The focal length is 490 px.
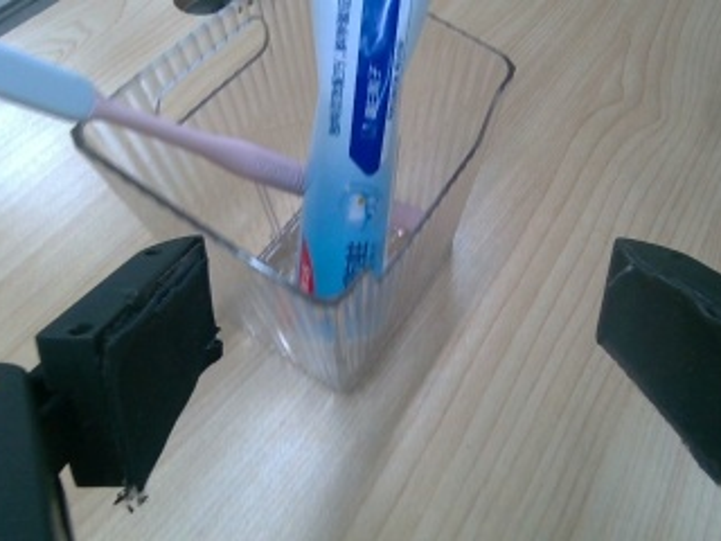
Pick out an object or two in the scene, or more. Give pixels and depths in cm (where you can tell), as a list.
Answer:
- toothbrush (125, 111): 14.3 cm
- clear cup (429, 242)
- tube (361, 136): 15.3 cm

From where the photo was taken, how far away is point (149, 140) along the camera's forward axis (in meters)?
0.16

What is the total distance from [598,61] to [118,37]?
32.4cm

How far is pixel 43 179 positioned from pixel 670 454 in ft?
1.12

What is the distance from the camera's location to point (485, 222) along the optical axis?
257 millimetres

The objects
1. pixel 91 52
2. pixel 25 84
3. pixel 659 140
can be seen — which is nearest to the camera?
pixel 25 84

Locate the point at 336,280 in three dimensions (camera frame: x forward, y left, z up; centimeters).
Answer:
(17.5, 0.8, -0.4)

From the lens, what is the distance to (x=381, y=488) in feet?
0.64

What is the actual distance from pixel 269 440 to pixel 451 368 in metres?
0.09

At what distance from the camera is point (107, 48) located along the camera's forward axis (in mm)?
333

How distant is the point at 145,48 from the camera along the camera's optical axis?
332mm

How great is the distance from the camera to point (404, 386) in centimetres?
21.6

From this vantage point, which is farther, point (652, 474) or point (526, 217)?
point (526, 217)

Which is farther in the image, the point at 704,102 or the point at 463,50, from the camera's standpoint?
the point at 704,102

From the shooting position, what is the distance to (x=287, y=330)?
16.8 centimetres

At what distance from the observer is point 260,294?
0.480 ft

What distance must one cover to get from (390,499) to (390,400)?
0.04 metres

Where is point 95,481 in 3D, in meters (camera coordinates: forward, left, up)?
(0.072, 0.038, -0.031)
